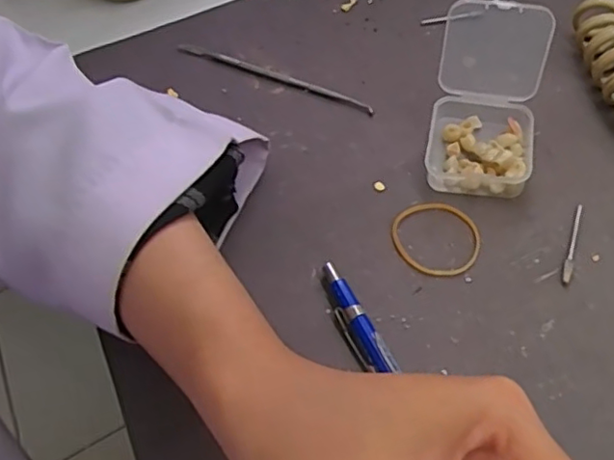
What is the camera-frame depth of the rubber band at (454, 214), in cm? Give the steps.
Opposite edges: (391, 240), (481, 240)
Actual size across the view ~ 4.5 cm
Size in the image = 481 - 391 = 90 px
Focal length ~ 590 px
Depth = focal length * actual size / size in the image = 590 * 4.5 / 90 = 29.5 cm
